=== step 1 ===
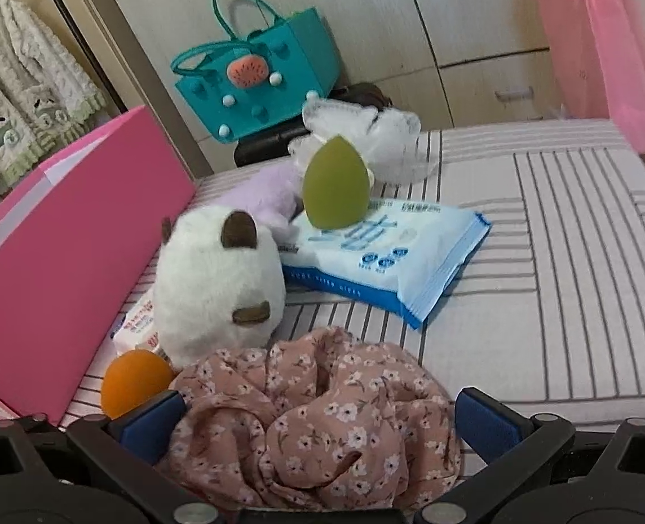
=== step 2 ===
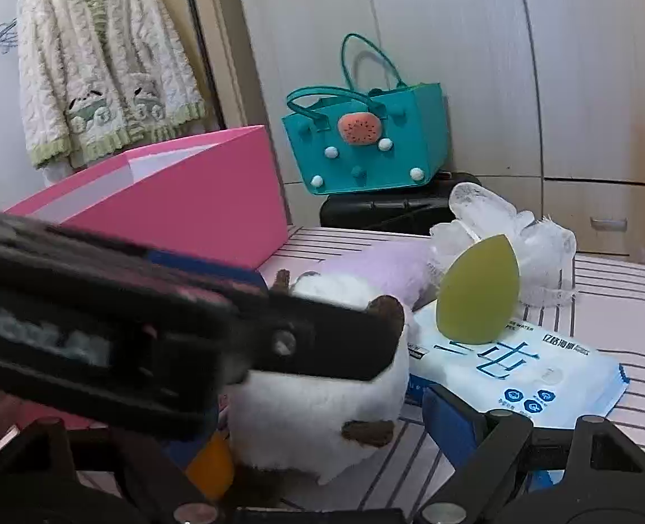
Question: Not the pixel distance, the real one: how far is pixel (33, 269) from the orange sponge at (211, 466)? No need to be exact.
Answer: approx. 0.11 meters

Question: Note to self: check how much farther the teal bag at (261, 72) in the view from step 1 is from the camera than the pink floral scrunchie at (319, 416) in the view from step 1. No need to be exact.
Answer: approx. 0.67 meters

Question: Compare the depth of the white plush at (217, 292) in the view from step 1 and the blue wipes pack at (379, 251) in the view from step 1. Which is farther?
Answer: the blue wipes pack

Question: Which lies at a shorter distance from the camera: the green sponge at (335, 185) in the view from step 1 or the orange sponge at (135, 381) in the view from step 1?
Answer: the orange sponge

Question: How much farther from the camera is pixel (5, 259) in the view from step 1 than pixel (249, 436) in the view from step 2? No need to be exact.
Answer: 0.08 meters

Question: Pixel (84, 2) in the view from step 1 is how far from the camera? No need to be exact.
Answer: approx. 0.97 meters

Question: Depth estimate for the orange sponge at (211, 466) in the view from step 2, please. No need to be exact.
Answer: approx. 0.14 meters

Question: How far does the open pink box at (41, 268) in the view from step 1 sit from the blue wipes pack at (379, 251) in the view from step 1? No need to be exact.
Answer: approx. 0.23 meters

